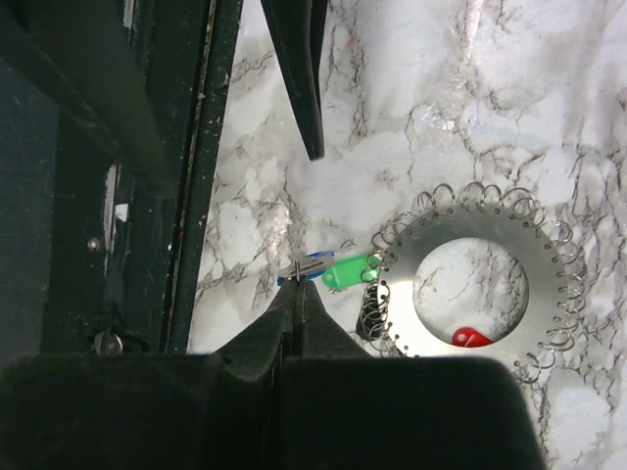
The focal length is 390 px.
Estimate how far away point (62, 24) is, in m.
0.100
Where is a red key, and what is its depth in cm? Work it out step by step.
Location: (466, 337)
Endpoints: (453, 337), (487, 337)
Apparent size = 487 - 453 = 34 px
True size: about 2.6 cm
Depth = focal length * true size / apparent size = 390 * 2.6 / 34 = 29.8 cm
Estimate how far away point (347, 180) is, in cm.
30.5
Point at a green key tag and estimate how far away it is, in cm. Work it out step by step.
Location: (343, 274)
Endpoints: (347, 258), (354, 285)
Apparent size = sqrt((354 - 347)^2 + (285 - 258)^2) = 28 px
True size: about 2.2 cm
Depth = focal length * true size / apparent size = 390 * 2.2 / 28 = 30.6 cm
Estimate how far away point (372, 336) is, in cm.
31.7
